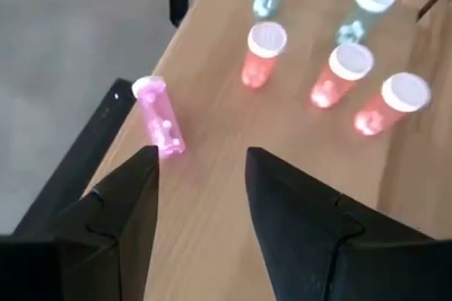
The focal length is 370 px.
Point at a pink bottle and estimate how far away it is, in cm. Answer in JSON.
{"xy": [148, 87], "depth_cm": 29.0}
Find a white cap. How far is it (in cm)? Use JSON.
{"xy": [405, 88], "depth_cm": 24.0}
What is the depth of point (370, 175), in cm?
27.5
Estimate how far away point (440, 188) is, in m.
0.414
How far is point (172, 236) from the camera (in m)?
0.259
